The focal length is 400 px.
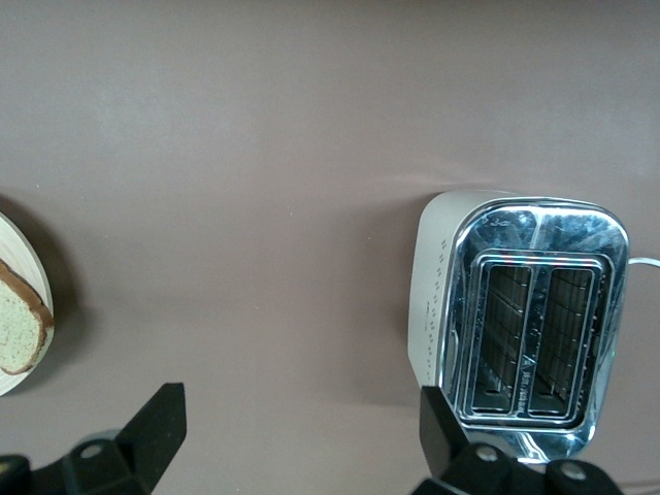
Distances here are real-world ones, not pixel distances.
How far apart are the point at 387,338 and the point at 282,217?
21.7 centimetres

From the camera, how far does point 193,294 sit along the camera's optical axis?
0.535m

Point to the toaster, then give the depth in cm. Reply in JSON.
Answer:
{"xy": [526, 321], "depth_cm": 34.8}

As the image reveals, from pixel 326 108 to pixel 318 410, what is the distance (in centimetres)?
41.0

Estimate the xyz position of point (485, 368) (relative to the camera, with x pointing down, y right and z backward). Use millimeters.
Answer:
(122, 156, -405)

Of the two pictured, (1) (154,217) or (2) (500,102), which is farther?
(1) (154,217)

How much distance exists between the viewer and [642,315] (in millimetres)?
537

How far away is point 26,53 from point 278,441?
23.73 inches

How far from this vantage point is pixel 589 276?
0.342 metres

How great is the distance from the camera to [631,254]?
0.521 m

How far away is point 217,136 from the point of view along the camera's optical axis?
496 mm

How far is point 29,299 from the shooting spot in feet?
1.589

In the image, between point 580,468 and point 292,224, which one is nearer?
point 580,468

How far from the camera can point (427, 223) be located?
443 mm

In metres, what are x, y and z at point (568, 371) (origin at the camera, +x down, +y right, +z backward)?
(0.113, 0.218, -0.365)

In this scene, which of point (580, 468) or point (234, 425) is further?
point (234, 425)

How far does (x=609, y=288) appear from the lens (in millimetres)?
338

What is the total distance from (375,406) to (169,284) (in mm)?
332
